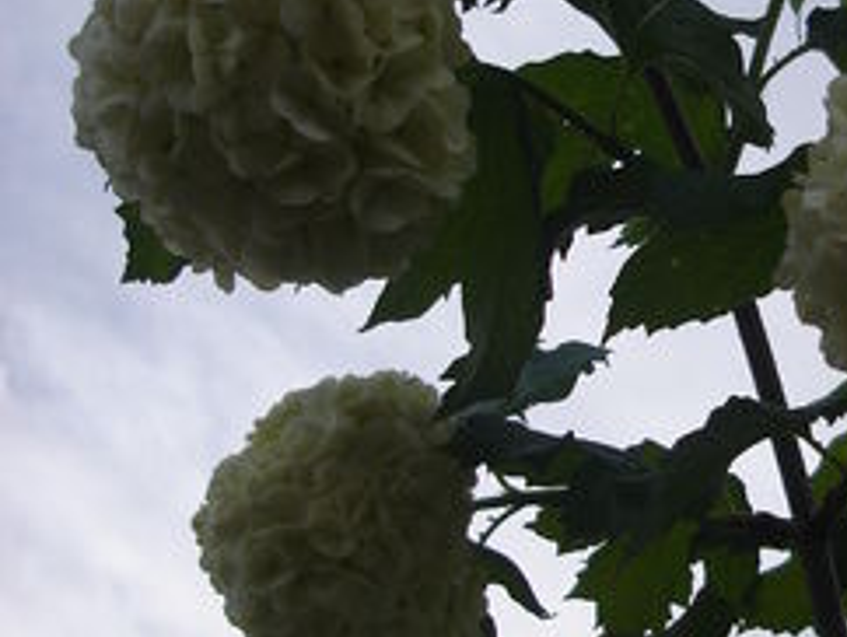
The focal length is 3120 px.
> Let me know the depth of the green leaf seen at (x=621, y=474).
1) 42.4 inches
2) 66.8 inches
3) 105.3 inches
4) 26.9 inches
4)
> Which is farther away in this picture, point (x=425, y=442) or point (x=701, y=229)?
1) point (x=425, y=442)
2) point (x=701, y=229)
1)
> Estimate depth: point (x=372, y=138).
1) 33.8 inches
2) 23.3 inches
2)
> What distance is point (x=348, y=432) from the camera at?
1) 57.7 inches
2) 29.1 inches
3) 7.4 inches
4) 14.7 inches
2)
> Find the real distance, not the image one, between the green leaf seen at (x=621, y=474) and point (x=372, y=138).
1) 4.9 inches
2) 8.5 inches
1)
